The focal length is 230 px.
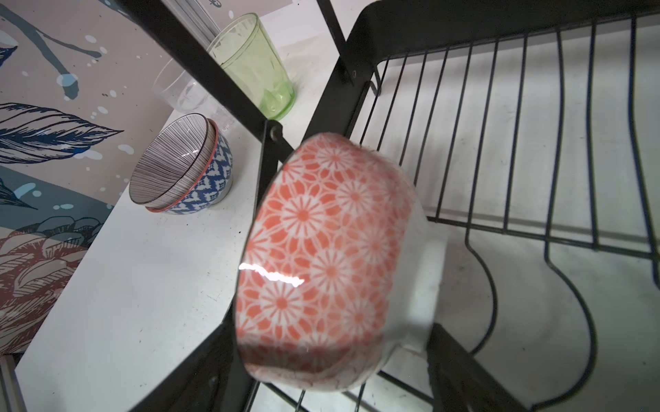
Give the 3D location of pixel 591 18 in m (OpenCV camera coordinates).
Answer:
(0.166, -0.109, 0.146)

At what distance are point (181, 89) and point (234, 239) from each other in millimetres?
197

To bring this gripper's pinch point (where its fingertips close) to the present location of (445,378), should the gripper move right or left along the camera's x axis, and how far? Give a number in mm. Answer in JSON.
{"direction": "right", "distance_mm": 39}

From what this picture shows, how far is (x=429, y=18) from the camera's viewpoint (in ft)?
0.60

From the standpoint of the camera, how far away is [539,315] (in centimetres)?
12.3

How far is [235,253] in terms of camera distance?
24.9 centimetres

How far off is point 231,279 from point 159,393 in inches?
7.26

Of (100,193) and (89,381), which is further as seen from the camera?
(100,193)

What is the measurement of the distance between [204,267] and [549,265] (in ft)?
0.98

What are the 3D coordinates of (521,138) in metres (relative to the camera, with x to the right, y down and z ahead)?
(0.129, -0.040, 0.155)

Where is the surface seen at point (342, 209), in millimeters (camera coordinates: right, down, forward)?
(4, 2, 76)

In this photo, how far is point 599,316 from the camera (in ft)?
0.37

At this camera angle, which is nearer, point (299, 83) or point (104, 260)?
point (299, 83)

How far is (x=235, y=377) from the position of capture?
0.471 feet

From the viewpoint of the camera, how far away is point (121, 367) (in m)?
0.26

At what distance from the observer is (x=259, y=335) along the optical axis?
0.07 m

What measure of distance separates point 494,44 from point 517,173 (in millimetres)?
112

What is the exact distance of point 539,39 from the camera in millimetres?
175

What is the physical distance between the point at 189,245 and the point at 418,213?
0.29 metres

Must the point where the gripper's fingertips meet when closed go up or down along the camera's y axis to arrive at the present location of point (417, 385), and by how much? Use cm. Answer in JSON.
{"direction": "down", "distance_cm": 5.0}

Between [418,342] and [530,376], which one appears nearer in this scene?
[418,342]

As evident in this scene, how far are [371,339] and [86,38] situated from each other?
68.1 cm

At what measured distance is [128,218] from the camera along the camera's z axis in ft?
1.29

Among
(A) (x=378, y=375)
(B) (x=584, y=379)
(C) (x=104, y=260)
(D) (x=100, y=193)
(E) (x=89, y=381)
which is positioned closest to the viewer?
(B) (x=584, y=379)

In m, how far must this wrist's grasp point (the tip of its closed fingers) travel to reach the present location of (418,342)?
0.04

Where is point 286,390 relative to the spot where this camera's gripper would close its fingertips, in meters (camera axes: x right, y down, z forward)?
(-0.029, 0.076, 0.072)

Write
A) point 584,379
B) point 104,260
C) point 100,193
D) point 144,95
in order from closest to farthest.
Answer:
point 584,379 < point 104,260 < point 100,193 < point 144,95
